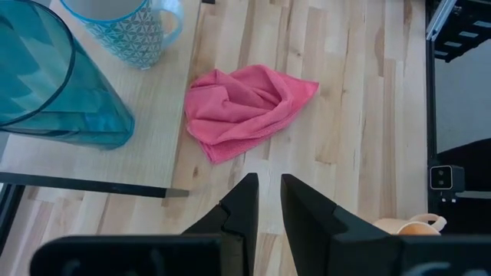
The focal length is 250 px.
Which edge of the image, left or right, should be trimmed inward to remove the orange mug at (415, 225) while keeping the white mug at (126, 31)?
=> right
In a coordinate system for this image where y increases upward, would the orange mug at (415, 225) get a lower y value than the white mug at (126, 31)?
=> yes
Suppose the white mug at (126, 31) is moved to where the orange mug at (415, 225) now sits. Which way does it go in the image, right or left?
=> right
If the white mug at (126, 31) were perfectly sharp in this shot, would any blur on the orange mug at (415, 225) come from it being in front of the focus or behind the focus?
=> behind the focus
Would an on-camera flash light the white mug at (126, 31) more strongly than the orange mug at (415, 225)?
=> yes
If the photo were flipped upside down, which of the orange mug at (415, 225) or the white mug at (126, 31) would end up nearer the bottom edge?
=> the white mug
